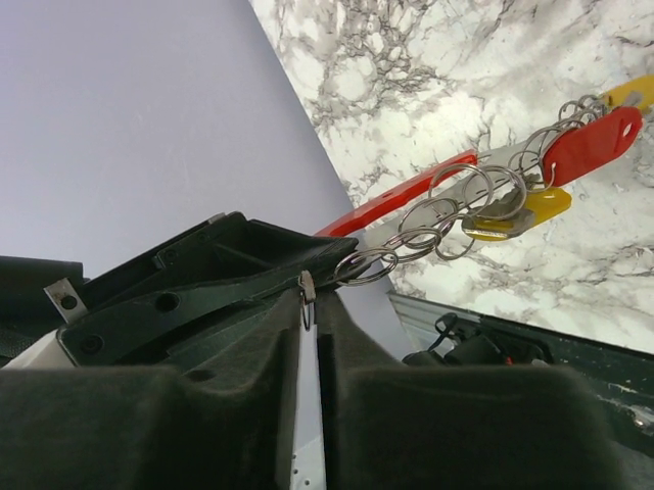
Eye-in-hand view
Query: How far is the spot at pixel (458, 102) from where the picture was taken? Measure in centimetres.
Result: approximately 37.8 cm
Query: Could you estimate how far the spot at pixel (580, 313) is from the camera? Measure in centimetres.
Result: approximately 37.7 cm
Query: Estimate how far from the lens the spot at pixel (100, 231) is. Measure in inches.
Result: approximately 26.2 in
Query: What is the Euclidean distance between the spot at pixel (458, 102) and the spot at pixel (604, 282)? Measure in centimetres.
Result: approximately 20.4 cm
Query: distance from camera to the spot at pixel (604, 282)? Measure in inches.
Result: approximately 13.2 in
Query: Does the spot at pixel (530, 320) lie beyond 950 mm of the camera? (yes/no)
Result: no
